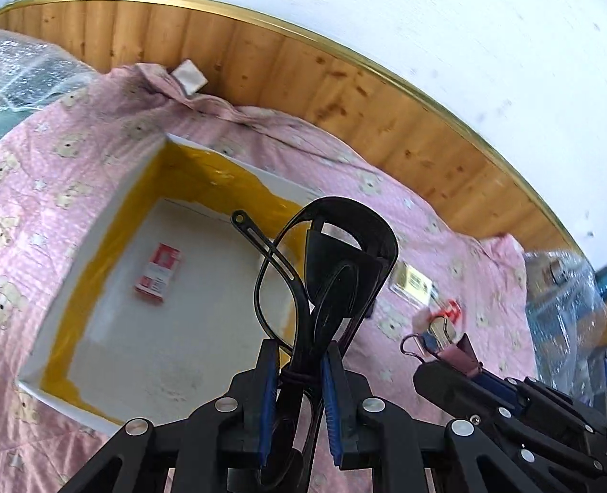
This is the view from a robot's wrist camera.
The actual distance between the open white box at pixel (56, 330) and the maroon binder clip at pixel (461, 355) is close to three hundred two millimetres.
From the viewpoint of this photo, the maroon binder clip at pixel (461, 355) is one hundred nineteen millimetres away.
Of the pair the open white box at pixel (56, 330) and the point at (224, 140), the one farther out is the point at (224, 140).
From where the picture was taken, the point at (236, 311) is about three hundred fifty-five millimetres away.
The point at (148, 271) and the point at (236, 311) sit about one hundred twenty millimetres from each other.
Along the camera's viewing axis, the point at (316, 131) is five hundred forty millimetres out.
